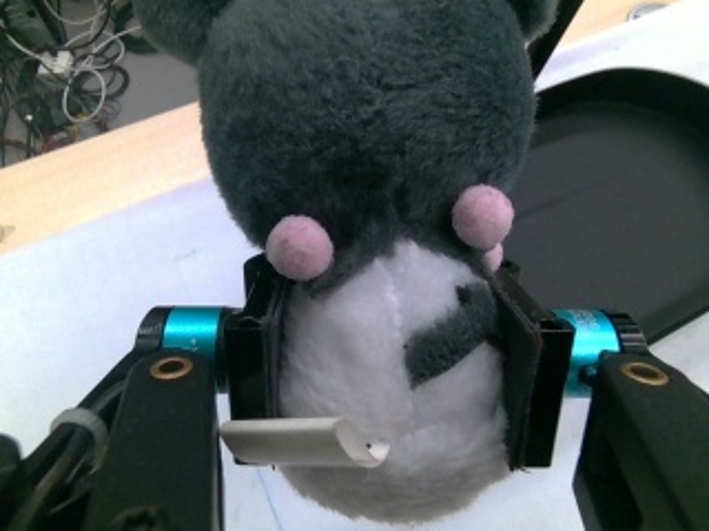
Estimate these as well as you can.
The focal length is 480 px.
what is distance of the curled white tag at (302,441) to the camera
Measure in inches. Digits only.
2.6
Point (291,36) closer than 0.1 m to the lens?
Yes.
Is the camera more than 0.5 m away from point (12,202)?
No.
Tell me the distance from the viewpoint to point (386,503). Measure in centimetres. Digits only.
7.5
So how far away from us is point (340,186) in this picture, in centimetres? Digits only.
6.1
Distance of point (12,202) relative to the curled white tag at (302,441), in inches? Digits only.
13.0
